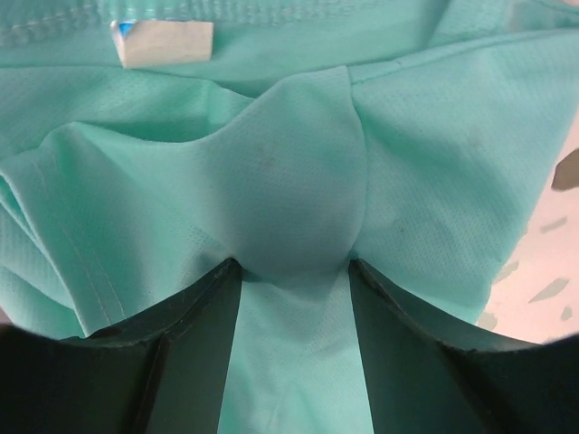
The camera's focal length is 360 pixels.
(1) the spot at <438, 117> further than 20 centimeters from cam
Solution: No
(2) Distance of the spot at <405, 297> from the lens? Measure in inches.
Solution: 3.9 inches
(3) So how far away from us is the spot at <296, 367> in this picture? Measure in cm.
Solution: 17.3 centimeters
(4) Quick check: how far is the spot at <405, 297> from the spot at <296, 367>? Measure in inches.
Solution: 3.7 inches
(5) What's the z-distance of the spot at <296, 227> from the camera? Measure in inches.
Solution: 5.4 inches
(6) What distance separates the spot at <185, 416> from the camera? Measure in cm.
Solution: 7.9 centimeters
